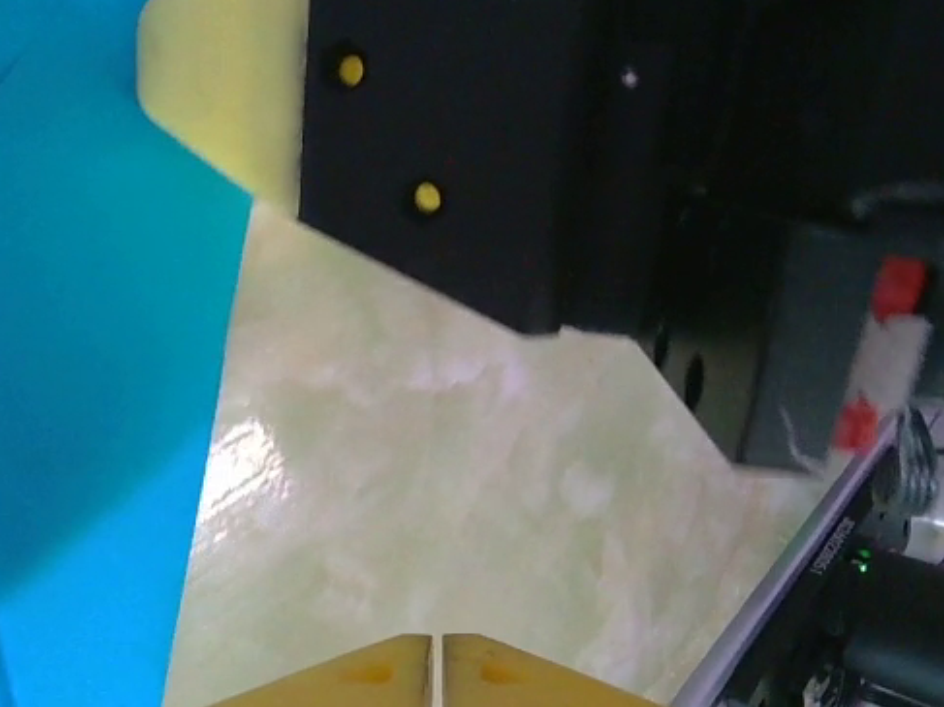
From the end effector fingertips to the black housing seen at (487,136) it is 5.9 centimeters.
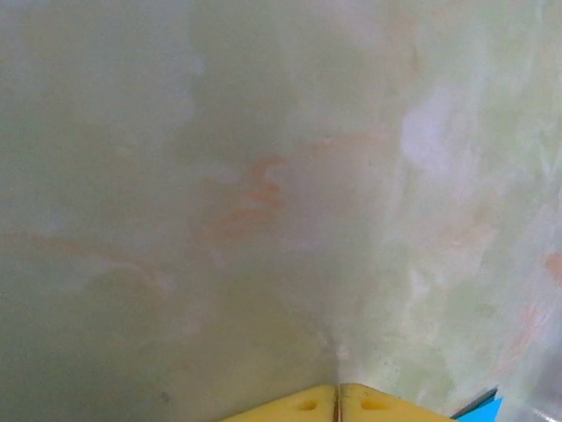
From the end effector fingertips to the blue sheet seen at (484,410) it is 9.6 centimeters.
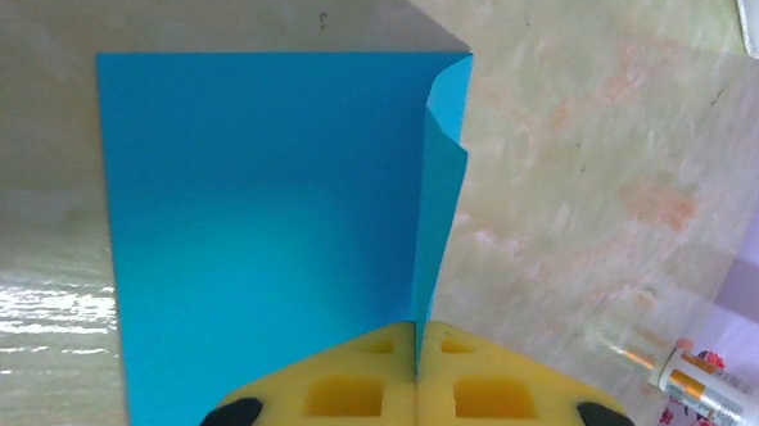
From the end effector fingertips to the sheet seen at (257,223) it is 4.3 centimeters.
